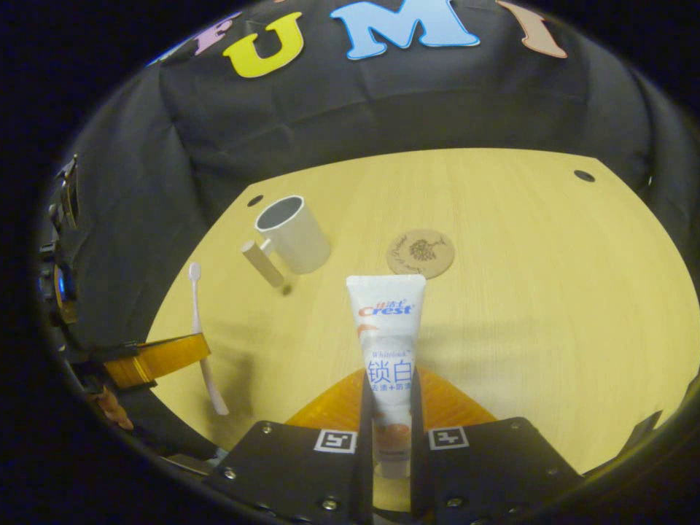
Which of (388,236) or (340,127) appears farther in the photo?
(340,127)

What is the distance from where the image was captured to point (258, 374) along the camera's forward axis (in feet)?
0.862

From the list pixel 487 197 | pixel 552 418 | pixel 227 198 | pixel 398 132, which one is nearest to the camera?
pixel 552 418

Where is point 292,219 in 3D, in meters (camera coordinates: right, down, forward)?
(-0.075, -0.062, 0.289)

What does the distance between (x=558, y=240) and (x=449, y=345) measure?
0.239m

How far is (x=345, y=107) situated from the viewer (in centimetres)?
55.2

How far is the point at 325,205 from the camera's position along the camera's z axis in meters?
0.489

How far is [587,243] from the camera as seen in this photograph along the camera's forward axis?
0.682 ft

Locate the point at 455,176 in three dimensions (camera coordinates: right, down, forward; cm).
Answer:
(21.3, -20.7, 42.5)

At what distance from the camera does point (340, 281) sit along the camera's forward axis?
327 mm

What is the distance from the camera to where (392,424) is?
10.6 cm

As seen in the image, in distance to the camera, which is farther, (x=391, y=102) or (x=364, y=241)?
(x=391, y=102)

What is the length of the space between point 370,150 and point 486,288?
607 mm

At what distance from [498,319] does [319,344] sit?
0.694 ft

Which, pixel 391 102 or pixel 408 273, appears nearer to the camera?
pixel 408 273

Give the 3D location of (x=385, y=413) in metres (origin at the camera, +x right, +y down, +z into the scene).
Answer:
(0.017, 0.101, 0.110)

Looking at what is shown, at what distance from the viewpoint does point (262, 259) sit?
281 millimetres

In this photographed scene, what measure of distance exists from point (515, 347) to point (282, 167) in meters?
0.881

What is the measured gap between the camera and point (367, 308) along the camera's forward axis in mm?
115

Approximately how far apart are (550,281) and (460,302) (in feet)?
0.405

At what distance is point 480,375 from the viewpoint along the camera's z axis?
0.585 ft

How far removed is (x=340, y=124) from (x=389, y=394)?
2.456 ft

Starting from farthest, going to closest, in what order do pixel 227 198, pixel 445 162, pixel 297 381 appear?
pixel 227 198
pixel 445 162
pixel 297 381
